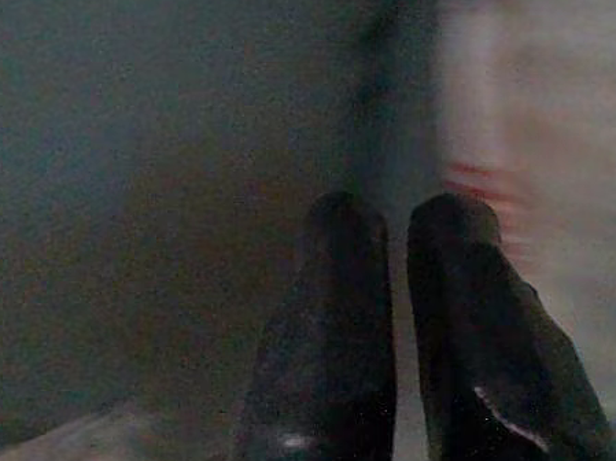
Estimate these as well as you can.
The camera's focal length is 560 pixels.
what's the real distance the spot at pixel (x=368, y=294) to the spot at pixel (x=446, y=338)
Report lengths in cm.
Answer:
They're about 1 centimeter apart.
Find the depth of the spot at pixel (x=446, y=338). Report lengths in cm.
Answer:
It's roughly 7 centimeters from the lens.
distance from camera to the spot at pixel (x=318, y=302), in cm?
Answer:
7 centimeters from the camera.
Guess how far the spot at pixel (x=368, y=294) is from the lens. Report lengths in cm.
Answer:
The spot at pixel (x=368, y=294) sits about 7 centimeters away.
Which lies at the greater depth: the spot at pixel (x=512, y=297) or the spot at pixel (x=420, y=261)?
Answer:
The spot at pixel (x=420, y=261), I'd say.
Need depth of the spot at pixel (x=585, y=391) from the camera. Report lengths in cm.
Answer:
Estimated at 6 centimeters.
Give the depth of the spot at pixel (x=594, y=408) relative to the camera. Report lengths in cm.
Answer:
I'd say 6 centimeters.
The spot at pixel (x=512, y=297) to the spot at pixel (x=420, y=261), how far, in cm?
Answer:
About 2 centimeters, straight-line.
